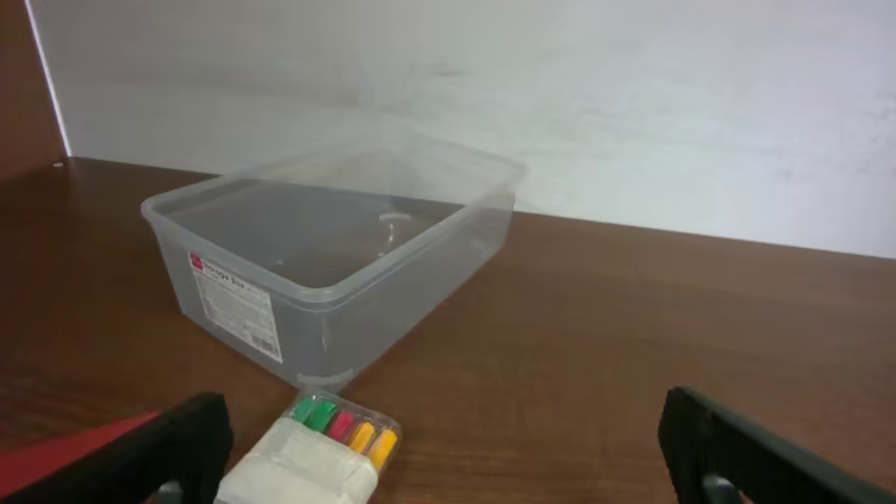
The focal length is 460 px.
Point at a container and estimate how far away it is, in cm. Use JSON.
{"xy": [322, 244], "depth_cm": 49.3}
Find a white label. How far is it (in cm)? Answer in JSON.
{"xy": [234, 300], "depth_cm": 29.3}
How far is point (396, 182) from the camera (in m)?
0.63
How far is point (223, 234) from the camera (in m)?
0.38
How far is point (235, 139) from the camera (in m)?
0.62
